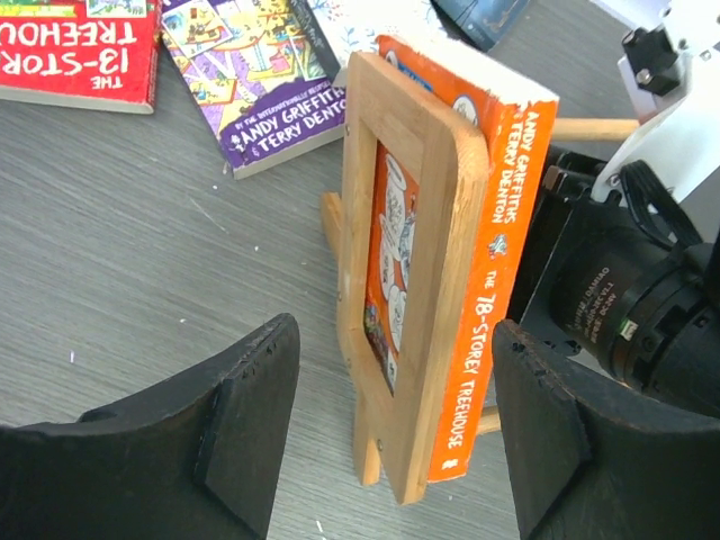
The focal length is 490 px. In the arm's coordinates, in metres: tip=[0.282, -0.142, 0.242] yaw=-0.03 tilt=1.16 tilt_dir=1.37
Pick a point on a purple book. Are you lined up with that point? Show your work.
Purple book: pixel (270, 104)
Where the gripper would land, going straight down: (288, 372)
Error right in the picture ≈ -0.029 m
Error up in the picture ≈ 0.197 m
Picture right, in the arm's axes = (cos(yaw), sin(yaw)) = (cos(-0.03), sin(-0.03)) = (1.000, -0.030)
Picture up, in the arm's axes = (-sin(yaw), cos(yaw)) = (0.030, 1.000)
Move = error right × picture right + error up × picture up = -0.029 × (1.000, -0.030) + 0.197 × (0.030, 1.000) = (-0.023, 0.198) m
Target = tip + move = (0.282, -0.142) + (-0.023, 0.198) = (0.259, 0.056) m
Distance to move = √((-0.023)² + 0.198²) = 0.199 m
Lined up (within 0.02 m)? 0.199 ≥ 0.02, so no
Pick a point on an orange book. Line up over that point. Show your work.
Orange book: pixel (509, 106)
Where the gripper would land, going straight down: (288, 372)
Error right in the picture ≈ 0.027 m
Error up in the picture ≈ 0.067 m
Picture right, in the arm's axes = (cos(yaw), sin(yaw)) = (cos(-0.03), sin(-0.03)) = (1.000, -0.030)
Picture up, in the arm's axes = (-sin(yaw), cos(yaw)) = (0.030, 1.000)
Move = error right × picture right + error up × picture up = 0.027 × (1.000, -0.030) + 0.067 × (0.030, 1.000) = (0.029, 0.066) m
Target = tip + move = (0.282, -0.142) + (0.029, 0.066) = (0.311, -0.076) m
Distance to move = √(0.029² + 0.066²) = 0.072 m
Lined up to begin with (within 0.02 m)? 0.072 ≥ 0.02, so no
